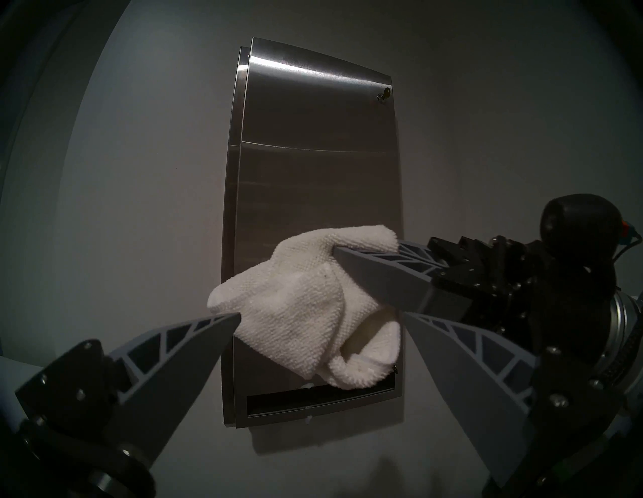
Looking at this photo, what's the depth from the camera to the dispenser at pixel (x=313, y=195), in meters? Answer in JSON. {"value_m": 0.412}
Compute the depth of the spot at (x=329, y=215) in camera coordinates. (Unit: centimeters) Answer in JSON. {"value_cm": 42.0}
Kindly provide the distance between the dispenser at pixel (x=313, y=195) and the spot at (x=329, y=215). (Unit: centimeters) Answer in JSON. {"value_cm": 4.5}
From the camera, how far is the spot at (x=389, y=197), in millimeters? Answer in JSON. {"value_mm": 472}
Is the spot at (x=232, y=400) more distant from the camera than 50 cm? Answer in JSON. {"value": false}
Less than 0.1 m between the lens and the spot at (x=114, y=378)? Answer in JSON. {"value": true}
